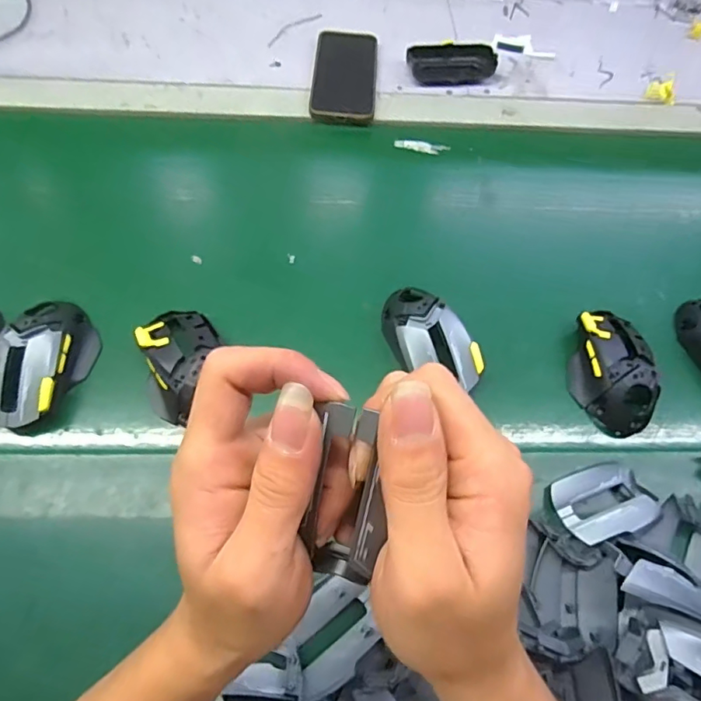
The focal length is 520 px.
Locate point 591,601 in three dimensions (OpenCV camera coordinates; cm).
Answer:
(17.6, 18.4, 37.9)

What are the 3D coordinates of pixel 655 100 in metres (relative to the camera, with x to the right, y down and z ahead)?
(0.381, -0.312, 0.648)

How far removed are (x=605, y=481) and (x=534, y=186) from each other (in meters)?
0.334

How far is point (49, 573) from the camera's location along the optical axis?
1.237 ft

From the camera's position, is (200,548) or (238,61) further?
(238,61)

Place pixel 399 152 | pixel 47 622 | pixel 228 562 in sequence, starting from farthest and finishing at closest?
pixel 399 152
pixel 47 622
pixel 228 562

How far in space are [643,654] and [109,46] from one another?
819 mm

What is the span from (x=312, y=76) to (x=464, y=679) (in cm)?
65.3

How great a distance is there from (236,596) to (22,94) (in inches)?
26.35

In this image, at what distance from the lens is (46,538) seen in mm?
381

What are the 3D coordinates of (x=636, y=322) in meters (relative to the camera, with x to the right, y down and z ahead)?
(0.287, -0.028, 0.521)

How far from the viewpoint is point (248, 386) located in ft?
0.593

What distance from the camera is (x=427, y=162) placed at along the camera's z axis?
23.95 inches

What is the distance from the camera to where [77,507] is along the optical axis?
39.3cm

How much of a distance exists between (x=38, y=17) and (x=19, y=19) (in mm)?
23

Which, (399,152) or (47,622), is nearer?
(47,622)

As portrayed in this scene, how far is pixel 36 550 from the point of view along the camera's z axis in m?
0.377

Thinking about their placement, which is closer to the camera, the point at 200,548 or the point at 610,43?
the point at 200,548

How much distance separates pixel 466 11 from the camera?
732 millimetres

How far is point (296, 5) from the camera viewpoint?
2.337ft

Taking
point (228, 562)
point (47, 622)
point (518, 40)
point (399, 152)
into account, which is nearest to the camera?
point (228, 562)

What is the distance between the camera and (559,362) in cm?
49.6
